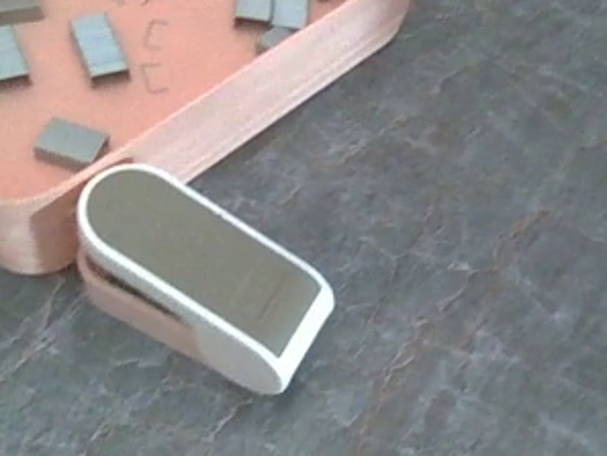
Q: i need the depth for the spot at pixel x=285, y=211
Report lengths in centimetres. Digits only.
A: 24.7
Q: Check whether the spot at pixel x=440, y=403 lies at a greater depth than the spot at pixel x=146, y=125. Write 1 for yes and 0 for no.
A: 0
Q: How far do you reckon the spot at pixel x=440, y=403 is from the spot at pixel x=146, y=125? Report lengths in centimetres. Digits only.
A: 12.5
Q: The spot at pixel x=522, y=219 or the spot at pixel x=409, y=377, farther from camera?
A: spot at pixel x=522, y=219
